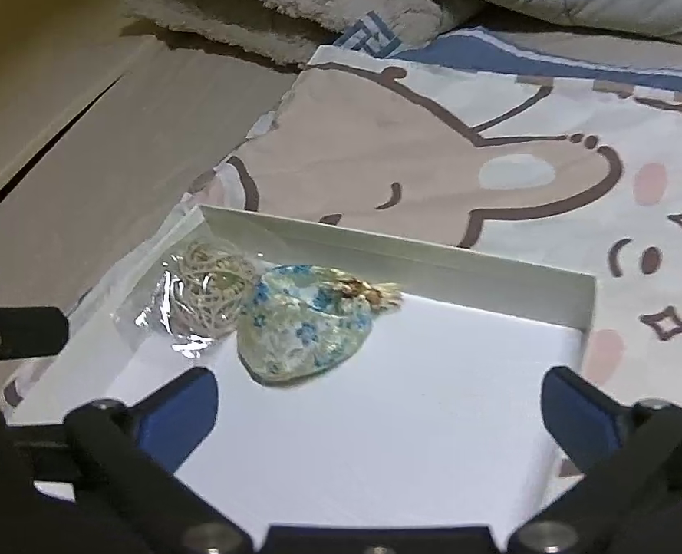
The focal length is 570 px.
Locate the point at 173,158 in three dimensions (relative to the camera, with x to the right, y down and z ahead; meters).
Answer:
(-0.190, -0.130, 0.616)

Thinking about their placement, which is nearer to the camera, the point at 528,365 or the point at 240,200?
the point at 528,365

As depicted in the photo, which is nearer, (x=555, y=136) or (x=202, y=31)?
(x=555, y=136)

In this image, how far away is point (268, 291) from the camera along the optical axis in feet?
1.269

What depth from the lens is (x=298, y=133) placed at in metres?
0.536

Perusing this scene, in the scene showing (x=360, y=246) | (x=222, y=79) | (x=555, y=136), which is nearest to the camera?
(x=360, y=246)

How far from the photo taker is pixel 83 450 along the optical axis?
76 mm

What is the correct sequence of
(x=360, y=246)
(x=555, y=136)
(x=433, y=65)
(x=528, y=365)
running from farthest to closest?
(x=433, y=65)
(x=555, y=136)
(x=360, y=246)
(x=528, y=365)

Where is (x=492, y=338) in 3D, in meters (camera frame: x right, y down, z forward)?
(0.095, 0.040, 0.354)

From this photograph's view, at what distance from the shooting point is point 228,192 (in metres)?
0.497

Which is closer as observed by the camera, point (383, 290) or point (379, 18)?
point (383, 290)

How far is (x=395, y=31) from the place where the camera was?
631 mm

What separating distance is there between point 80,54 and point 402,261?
766 mm

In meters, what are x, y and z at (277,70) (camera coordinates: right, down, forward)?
(-0.085, -0.264, 0.701)

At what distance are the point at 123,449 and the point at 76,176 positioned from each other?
0.638 m

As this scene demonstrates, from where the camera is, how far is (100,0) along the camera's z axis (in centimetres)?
93.4

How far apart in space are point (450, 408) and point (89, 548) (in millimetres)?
294

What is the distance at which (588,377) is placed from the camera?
0.318m

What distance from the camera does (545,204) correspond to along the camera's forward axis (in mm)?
422

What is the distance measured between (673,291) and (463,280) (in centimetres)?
14.4

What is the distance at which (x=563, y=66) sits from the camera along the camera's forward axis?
20.85 inches

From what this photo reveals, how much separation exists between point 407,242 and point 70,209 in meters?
0.413

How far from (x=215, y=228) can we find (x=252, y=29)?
0.388 metres
